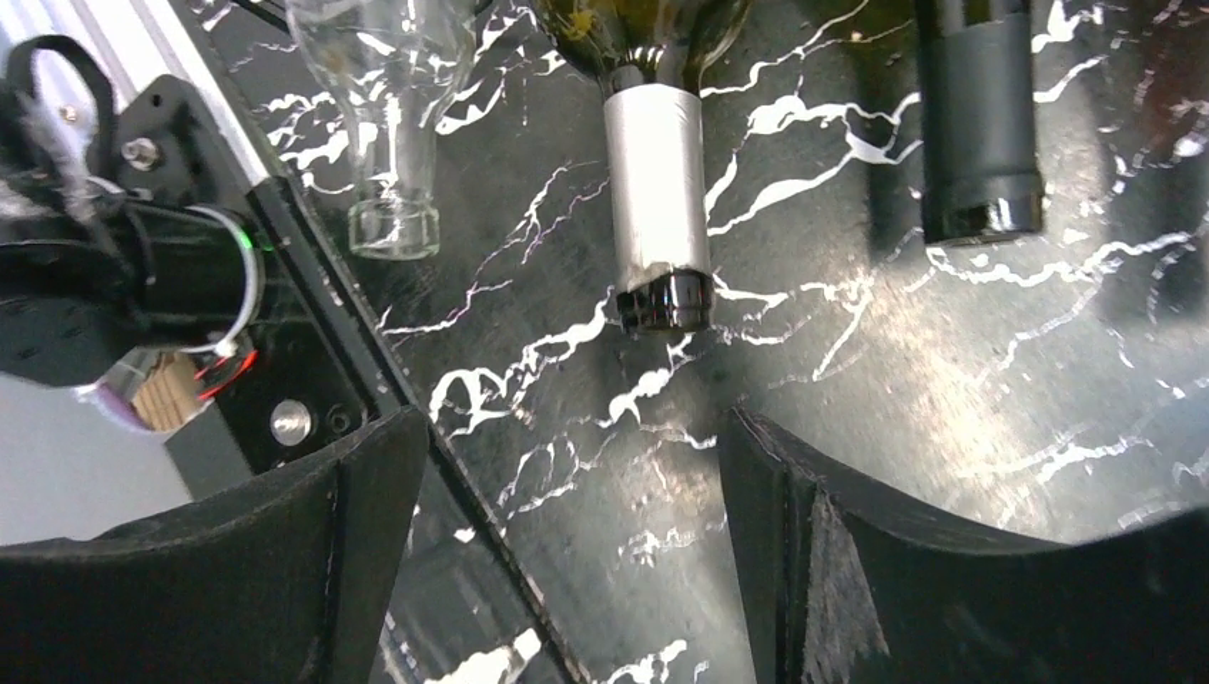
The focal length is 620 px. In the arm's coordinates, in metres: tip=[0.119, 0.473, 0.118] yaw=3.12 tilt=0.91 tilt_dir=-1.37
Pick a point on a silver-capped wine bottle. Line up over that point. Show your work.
Silver-capped wine bottle: pixel (657, 171)
Spot straight below the gripper: (650, 394)
Gap right in the picture: about 0.017 m
Gap up in the picture: about 0.066 m
Picture right, in the arm's axes = (cos(yaw), sin(yaw)) = (cos(3.12), sin(3.12)) = (-1.000, 0.022)
Picture up, in the arm's axes = (-sin(yaw), cos(yaw)) = (-0.022, -1.000)
Move = gap right * picture right + gap up * picture up = 0.017 * (-1.000, 0.022) + 0.066 * (-0.022, -1.000) = (-0.018, -0.066) m
Target = tip + move = (0.119, 0.473) + (-0.018, -0.066) = (0.101, 0.407) m
Distance to move = sqrt((-0.018)^2 + (-0.066)^2) = 0.068 m
Lined up to begin with (within 0.02 m)? 0.068 >= 0.02, so no
